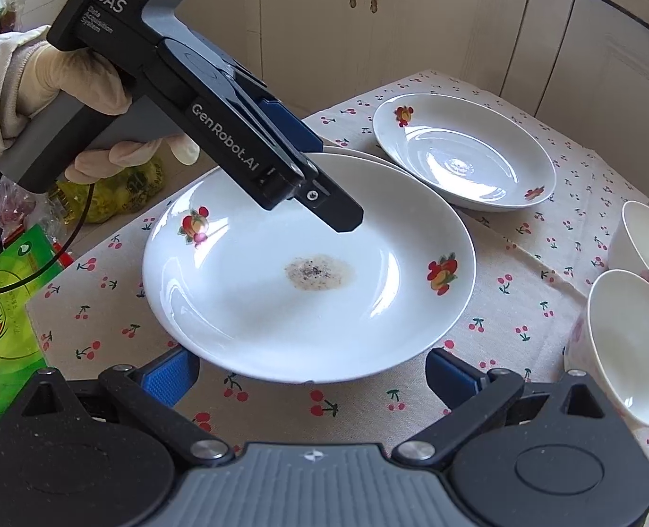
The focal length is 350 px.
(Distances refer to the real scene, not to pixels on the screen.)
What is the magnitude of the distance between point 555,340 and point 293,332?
183 mm

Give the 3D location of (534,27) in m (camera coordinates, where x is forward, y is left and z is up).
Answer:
(0.470, -0.406, 0.451)

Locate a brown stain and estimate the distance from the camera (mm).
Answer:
[316,273], 166 mm

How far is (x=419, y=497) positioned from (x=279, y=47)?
112.8 cm

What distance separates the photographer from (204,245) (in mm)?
162

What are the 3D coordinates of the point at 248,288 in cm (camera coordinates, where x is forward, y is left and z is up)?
(15.5, 3.4, -1.1)

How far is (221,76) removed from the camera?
0.142 metres

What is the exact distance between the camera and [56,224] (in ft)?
2.423

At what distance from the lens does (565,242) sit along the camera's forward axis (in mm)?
260

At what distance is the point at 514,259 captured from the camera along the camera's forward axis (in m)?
0.241

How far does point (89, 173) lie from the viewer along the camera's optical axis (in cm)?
16.3

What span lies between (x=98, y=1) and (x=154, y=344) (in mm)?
184

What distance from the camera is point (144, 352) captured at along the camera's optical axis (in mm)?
185

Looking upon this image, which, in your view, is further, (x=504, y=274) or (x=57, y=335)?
(x=504, y=274)

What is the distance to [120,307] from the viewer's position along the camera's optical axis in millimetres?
203

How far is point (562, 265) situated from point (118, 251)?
1.154 ft

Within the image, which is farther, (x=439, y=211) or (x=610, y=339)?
(x=610, y=339)

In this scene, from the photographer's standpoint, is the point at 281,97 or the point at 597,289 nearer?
the point at 597,289
